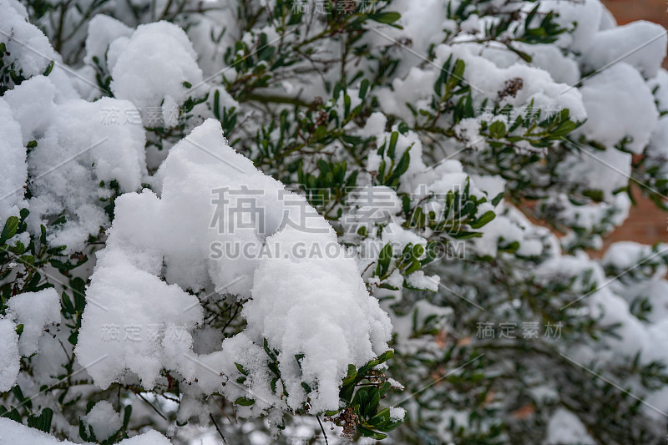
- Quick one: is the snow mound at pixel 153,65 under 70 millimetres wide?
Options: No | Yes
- No
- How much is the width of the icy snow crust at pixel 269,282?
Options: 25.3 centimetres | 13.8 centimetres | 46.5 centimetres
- 25.3 centimetres
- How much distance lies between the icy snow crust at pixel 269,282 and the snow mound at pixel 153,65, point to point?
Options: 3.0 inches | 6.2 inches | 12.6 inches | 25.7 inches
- 12.6 inches
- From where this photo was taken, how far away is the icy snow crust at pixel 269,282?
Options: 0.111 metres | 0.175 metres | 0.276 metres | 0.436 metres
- 0.436 metres
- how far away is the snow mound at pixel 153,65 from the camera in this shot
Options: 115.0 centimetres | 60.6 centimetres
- 60.6 centimetres
